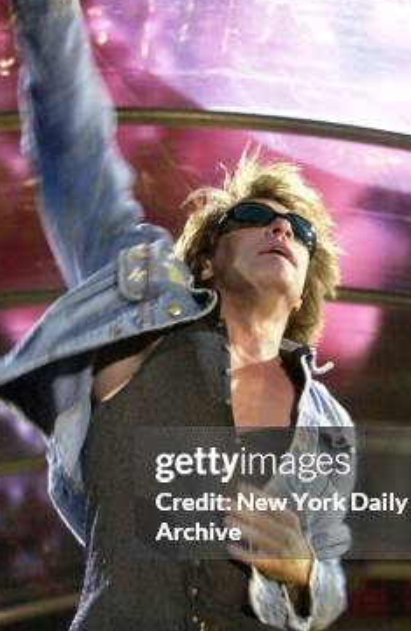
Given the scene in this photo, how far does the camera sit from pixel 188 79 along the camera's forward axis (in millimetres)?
5618

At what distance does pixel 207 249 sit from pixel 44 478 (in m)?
3.50

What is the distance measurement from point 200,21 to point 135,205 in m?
2.18

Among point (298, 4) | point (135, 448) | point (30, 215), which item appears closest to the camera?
point (135, 448)

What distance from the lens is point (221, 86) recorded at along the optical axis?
5.64 m

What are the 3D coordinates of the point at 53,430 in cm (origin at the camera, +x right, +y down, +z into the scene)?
(-33, 25, 312)

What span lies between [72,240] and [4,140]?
276 centimetres

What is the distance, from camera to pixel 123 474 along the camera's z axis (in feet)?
9.90

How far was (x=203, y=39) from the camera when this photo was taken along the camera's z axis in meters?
5.39

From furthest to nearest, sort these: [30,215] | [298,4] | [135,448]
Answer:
[30,215] → [298,4] → [135,448]

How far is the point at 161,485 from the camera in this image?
3.17 metres

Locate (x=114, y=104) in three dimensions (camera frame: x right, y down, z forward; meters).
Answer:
(-0.36, -0.85, 5.83)

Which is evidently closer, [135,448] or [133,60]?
[135,448]

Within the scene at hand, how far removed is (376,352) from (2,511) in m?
1.91

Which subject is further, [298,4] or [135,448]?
[298,4]

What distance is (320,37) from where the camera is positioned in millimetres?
5377

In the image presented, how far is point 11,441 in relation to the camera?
6697 mm

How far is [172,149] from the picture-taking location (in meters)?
5.99

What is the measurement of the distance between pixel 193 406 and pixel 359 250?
3.22 metres

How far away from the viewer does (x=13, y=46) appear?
5.51 meters

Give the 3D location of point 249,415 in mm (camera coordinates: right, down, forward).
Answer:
(100, 228, 3329)

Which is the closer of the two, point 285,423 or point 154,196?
point 285,423

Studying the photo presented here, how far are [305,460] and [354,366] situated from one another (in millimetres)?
3552
